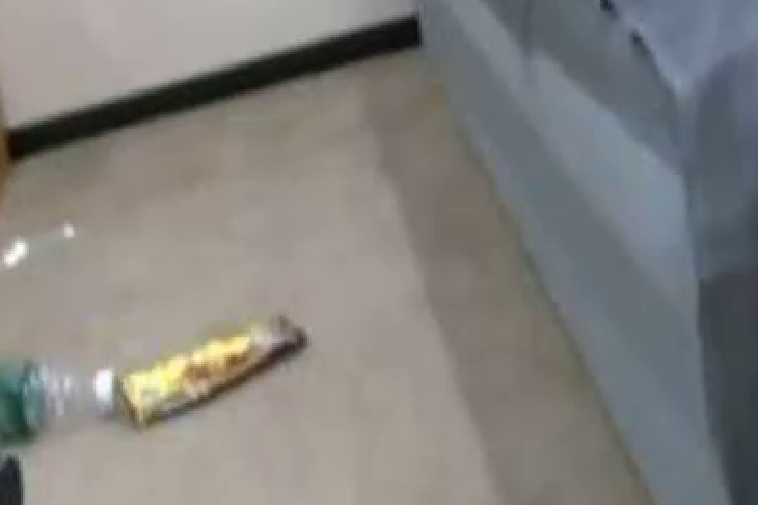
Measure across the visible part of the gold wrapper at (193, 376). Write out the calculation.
True size ~ 20.8 cm
Edge pixels: (121, 406), (304, 332)
Apparent size = sqrt((304 - 121)**2 + (406 - 332)**2) = 197 px
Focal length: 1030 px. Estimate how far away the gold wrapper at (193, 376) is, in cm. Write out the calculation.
Depth = focal length * true size / apparent size = 1030 * 20.8 / 197 = 108.8 cm
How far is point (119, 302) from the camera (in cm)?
136.6
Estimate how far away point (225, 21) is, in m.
1.98
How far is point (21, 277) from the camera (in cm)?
150.8
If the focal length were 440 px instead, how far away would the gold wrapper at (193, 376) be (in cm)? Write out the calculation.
Depth = focal length * true size / apparent size = 440 * 20.8 / 197 = 46.5 cm
